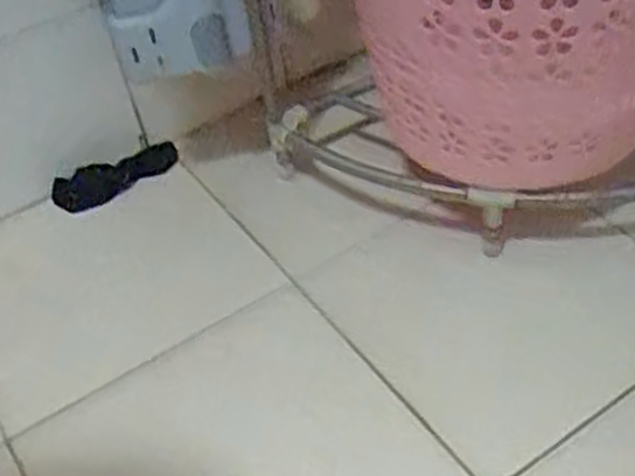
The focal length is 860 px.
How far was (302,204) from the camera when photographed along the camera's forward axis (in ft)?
3.29

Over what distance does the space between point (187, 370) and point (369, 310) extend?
10.83 inches

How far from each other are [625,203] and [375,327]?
305mm

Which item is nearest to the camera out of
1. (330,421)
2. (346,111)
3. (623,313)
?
(330,421)

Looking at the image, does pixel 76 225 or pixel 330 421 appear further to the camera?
pixel 76 225

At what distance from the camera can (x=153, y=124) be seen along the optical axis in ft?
3.48

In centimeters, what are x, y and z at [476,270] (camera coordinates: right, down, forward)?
(16.5, 3.3, 88.0)

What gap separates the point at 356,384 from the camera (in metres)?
0.76

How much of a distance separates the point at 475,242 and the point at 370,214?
0.14m

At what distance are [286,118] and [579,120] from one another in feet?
1.10

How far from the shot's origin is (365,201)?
963 millimetres

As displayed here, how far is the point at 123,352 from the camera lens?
927mm

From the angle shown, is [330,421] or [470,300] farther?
[470,300]

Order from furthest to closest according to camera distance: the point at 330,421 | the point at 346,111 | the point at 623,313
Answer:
the point at 346,111, the point at 623,313, the point at 330,421

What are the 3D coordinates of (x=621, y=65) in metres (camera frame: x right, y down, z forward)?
(0.252, -0.143, 0.700)

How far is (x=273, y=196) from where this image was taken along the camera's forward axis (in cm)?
102.2

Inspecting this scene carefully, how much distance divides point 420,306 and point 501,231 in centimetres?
13.8

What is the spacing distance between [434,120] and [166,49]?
29.6cm

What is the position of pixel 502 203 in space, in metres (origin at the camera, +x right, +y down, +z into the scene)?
(0.178, -0.033, 0.817)

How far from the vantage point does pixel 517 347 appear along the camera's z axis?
877 mm

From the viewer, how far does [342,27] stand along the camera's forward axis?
1.16m

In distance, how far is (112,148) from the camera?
1.06 metres

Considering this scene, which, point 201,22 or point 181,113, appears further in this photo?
point 181,113
